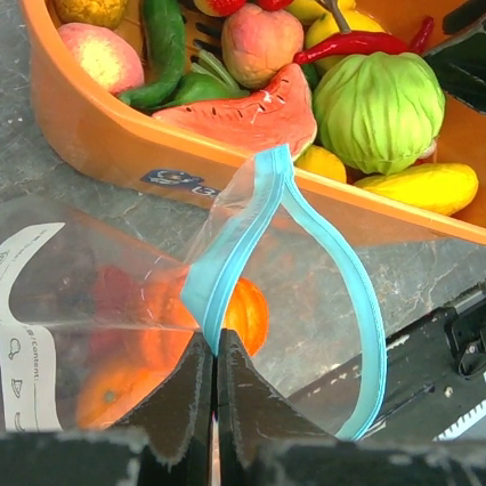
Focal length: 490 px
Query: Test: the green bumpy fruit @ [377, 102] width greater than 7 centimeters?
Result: Yes.
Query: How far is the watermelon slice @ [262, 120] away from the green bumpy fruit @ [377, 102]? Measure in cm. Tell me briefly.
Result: Around 7.9 centimeters.
